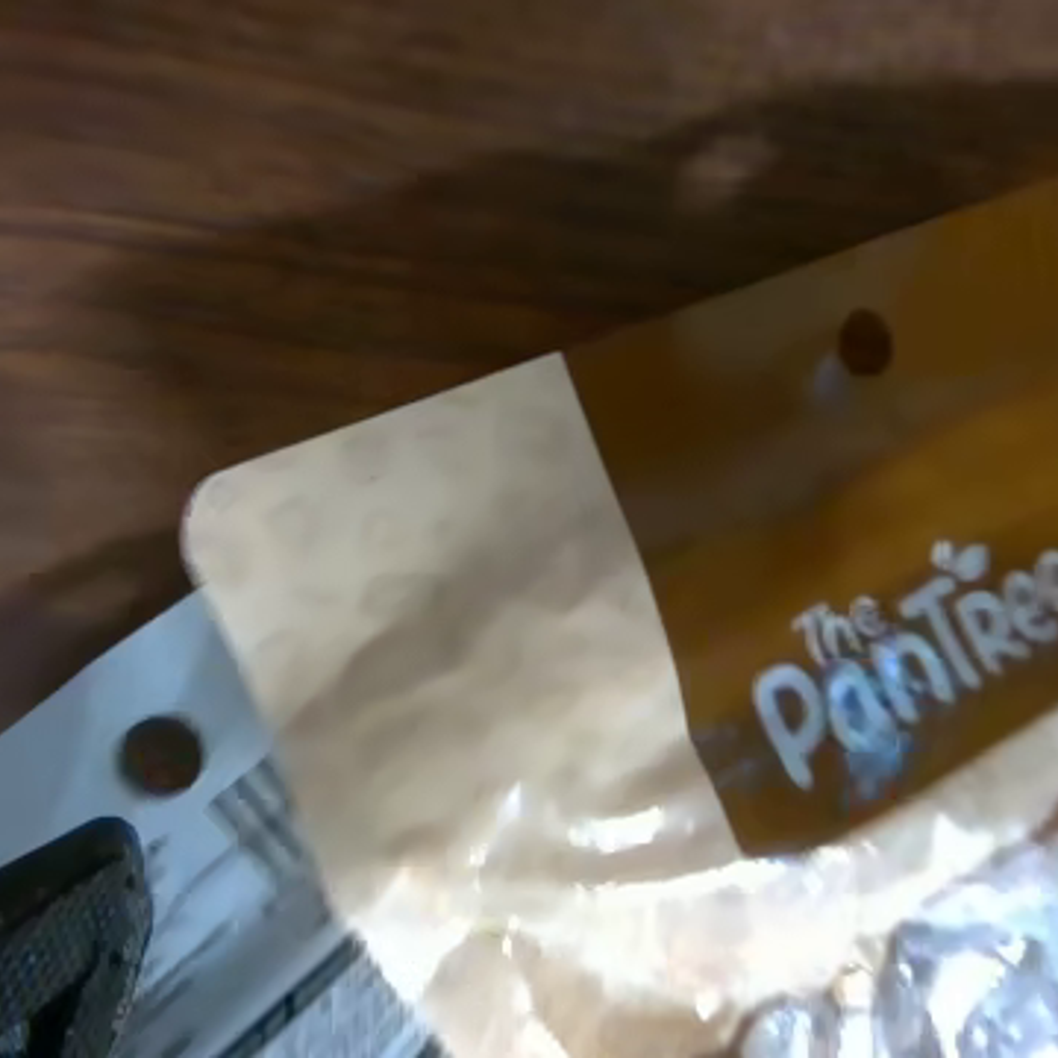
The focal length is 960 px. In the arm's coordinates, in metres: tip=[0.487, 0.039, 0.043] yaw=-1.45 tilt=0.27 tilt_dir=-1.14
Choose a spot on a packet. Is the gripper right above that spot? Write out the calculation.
Packet: at (721, 615)
Spot straight below the gripper: (571, 789)
Error right in the picture ≈ 0.020 m
Error up in the picture ≈ 0.017 m
Picture right, in the arm's axes = (cos(yaw), sin(yaw)) = (cos(-1.45), sin(-1.45)) = (0.121, -0.993)
Picture up, in the arm's axes = (-sin(yaw), cos(yaw)) = (0.993, 0.121)
Move = error right × picture right + error up × picture up = 0.020 × (0.121, -0.993) + 0.017 × (0.993, 0.121) = (0.019, -0.018) m
New position = tip + move = (0.487, 0.039) + (0.019, -0.018) = (0.506, 0.021) m
Distance to move = √(0.019² + (-0.018)²) = 0.026 m
Lined up (within 0.02 m)? 0.026 ≥ 0.02, so no
